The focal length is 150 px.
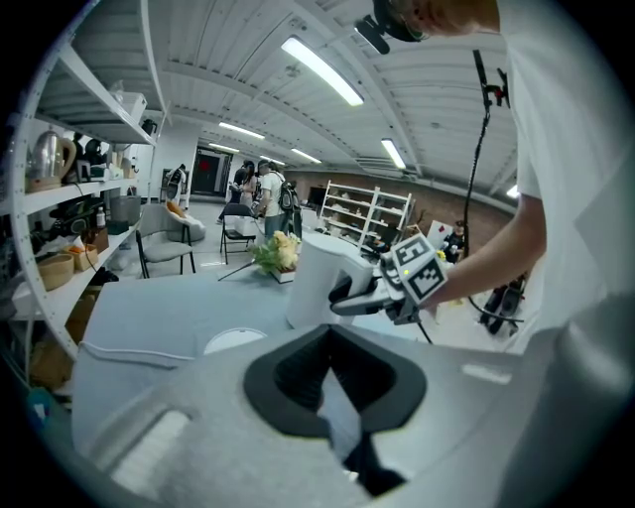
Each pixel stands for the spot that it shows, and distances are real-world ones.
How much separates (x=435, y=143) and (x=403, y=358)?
361.9 centimetres

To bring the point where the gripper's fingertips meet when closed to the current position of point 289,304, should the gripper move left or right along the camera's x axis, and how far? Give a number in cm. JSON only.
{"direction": "left", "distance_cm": 9.8}

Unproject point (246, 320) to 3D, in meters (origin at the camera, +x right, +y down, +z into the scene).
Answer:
(-0.194, 0.172, 0.329)

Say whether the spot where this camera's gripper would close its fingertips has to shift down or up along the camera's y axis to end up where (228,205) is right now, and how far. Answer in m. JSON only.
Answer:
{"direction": "up", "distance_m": 0.720}

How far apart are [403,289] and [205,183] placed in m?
6.947

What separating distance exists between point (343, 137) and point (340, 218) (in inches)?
100.19

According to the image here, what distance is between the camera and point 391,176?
13.586ft

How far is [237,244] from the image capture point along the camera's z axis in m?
2.495

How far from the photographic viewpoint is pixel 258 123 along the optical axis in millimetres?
3105

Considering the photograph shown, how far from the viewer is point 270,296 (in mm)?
443

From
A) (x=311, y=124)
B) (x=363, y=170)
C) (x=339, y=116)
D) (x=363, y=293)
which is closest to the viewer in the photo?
(x=363, y=293)

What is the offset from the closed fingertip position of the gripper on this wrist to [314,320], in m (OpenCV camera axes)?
(-0.031, 0.098, 0.201)

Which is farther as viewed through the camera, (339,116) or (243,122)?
(243,122)

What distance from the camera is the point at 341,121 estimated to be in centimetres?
253.6

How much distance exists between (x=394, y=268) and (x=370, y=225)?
15.378 feet

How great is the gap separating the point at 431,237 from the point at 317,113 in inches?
149.31

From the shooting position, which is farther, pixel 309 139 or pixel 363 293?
pixel 309 139

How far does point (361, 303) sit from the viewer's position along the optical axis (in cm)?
22.9

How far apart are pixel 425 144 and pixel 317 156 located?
11.562 ft

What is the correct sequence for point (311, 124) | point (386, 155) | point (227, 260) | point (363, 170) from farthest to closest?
point (363, 170), point (386, 155), point (311, 124), point (227, 260)

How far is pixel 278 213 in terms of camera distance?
185.6 cm

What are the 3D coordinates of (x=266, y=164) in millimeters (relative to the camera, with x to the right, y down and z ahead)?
(-745, -1130, 1694)

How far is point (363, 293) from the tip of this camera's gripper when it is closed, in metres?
0.146

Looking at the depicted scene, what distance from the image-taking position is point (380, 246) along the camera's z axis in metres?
3.624

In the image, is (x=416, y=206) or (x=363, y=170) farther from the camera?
(x=363, y=170)

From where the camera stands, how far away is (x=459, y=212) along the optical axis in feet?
10.242

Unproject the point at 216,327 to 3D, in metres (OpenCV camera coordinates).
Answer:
(-0.246, 0.174, 0.278)
